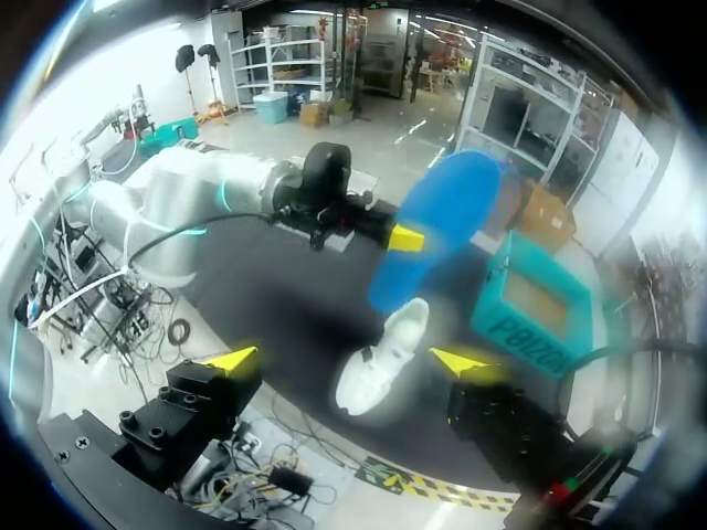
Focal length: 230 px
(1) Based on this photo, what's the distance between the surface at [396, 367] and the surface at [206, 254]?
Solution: About 667 mm
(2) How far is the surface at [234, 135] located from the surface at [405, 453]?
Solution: About 4107 mm
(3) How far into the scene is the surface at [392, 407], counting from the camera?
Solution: About 449 mm
